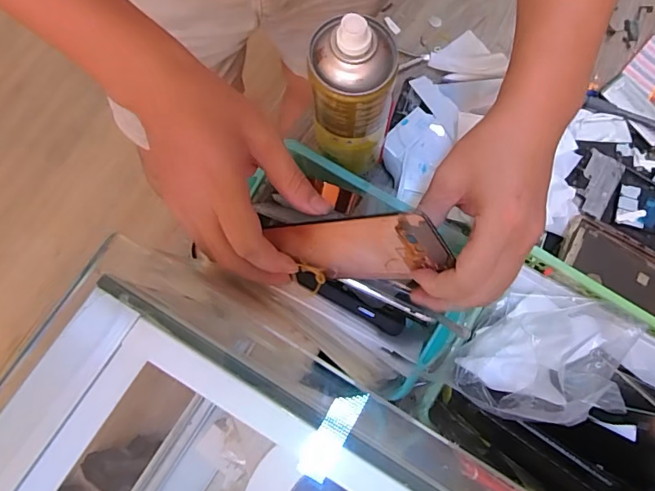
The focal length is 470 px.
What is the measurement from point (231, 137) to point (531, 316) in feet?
0.958

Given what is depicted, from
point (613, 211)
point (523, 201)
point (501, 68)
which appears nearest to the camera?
point (523, 201)

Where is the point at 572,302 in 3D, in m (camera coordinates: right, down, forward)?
(0.221, 0.051, 0.406)

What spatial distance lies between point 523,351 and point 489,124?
0.622 ft

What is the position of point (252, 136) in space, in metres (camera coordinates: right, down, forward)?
(-0.050, -0.073, 0.319)

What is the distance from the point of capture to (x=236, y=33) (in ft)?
1.769

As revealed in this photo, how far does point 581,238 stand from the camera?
0.468m

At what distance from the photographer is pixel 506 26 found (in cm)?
54.2

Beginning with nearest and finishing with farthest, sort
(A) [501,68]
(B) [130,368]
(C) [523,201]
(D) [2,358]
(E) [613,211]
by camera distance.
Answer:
(B) [130,368] < (C) [523,201] < (E) [613,211] < (A) [501,68] < (D) [2,358]

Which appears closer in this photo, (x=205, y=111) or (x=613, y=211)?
(x=205, y=111)

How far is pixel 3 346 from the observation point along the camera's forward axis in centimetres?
126.8

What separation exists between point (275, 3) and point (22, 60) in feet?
4.100

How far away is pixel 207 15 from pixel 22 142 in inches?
44.03

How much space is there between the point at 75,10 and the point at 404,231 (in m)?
0.252

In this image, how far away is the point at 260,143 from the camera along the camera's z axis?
12.73 inches

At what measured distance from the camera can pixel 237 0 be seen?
0.489 metres

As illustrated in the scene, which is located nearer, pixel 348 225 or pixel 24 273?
pixel 348 225

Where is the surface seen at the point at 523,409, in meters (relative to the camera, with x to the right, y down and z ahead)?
(0.139, 0.116, 0.322)

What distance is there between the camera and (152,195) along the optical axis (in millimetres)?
1367

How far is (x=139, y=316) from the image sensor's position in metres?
0.186

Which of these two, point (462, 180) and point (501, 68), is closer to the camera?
point (462, 180)

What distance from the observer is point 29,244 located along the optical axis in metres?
1.318

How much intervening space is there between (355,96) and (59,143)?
1305 millimetres
